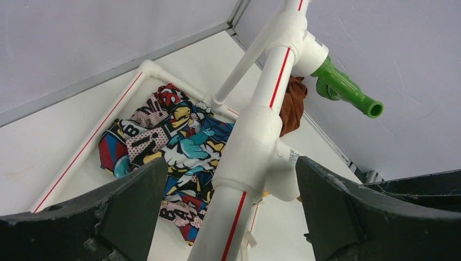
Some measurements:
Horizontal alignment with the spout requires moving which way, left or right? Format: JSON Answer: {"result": "right"}
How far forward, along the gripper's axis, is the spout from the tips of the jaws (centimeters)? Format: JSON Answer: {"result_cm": 12.7}
